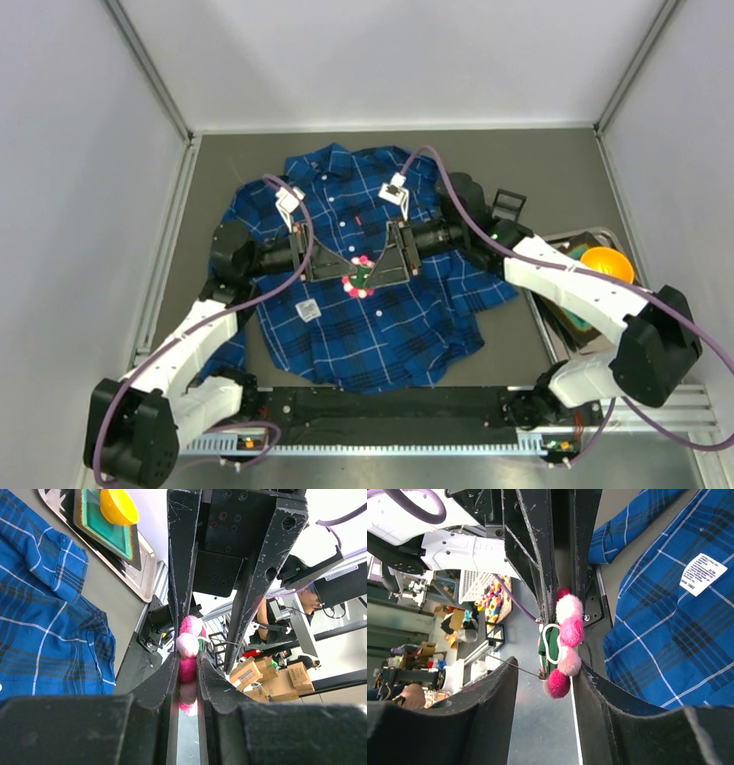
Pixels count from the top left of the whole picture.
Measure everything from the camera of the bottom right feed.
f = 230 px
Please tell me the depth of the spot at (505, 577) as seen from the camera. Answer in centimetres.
I'd estimate 85.6 cm.
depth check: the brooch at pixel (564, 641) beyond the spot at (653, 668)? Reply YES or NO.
NO
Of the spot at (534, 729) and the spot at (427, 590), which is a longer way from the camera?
The spot at (427, 590), I'd say.
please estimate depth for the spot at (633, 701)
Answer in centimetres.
Somewhere near 7.8 cm.
